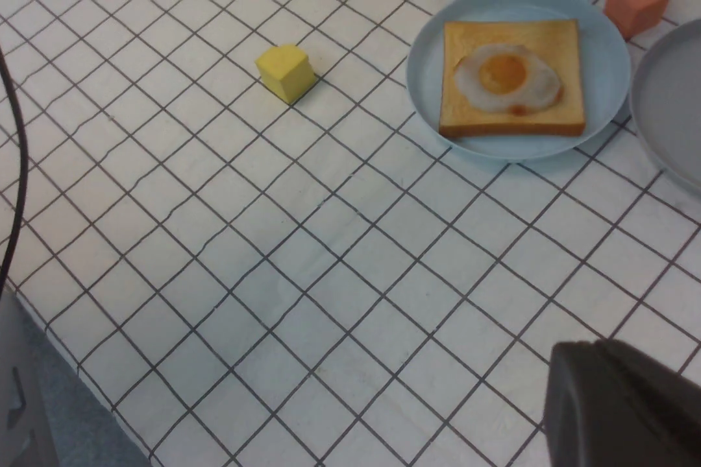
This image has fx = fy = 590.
the way the fried egg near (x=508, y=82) has to move sideways to be horizontally centred in the shot: left.
To place the yellow cube near (x=283, y=65) at the fried egg, the robot would have to move it horizontally to the right in the image.
